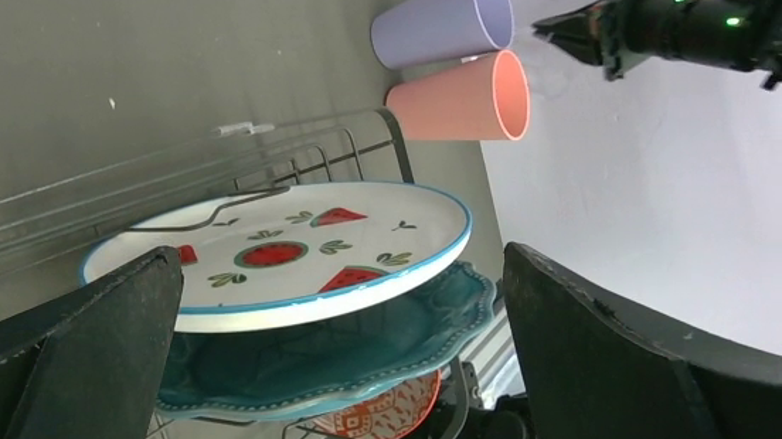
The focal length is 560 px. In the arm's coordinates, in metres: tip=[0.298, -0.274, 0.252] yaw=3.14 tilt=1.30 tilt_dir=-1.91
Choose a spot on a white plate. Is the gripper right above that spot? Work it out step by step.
White plate: pixel (298, 255)
Where the gripper would land: (13, 297)
Error right in the image ≈ 0.094 m
Error up in the image ≈ 0.022 m
Image right, in the arm's axes = (cos(yaw), sin(yaw)) = (cos(3.14), sin(3.14)) = (-1.000, 0.002)
Image up, in the arm's axes = (-sin(yaw), cos(yaw)) = (-0.002, -1.000)
Move = error right × image right + error up × image up = 0.094 × (-1.000, 0.002) + 0.022 × (-0.002, -1.000) = (-0.094, -0.022) m
Target = tip + move = (0.298, -0.274) + (-0.094, -0.022) = (0.204, -0.296) m
Length of the move = √((-0.094)² + (-0.022)²) = 0.097 m
Lined up (within 0.02 m)? 0.097 ≥ 0.02, so no
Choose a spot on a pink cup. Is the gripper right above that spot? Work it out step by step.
Pink cup: pixel (472, 101)
Where the gripper would land: (13, 297)
Error right in the image ≈ 0.327 m
Error up in the image ≈ 0.193 m
Image right, in the arm's axes = (cos(yaw), sin(yaw)) = (cos(3.14), sin(3.14)) = (-1.000, 0.002)
Image up, in the arm's axes = (-sin(yaw), cos(yaw)) = (-0.002, -1.000)
Move = error right × image right + error up × image up = 0.327 × (-1.000, 0.002) + 0.193 × (-0.002, -1.000) = (-0.327, -0.192) m
Target = tip + move = (0.298, -0.274) + (-0.327, -0.192) = (-0.029, -0.466) m
Length of the move = √((-0.327)² + (-0.192)²) = 0.379 m
Lined up (within 0.02 m)? 0.379 ≥ 0.02, so no
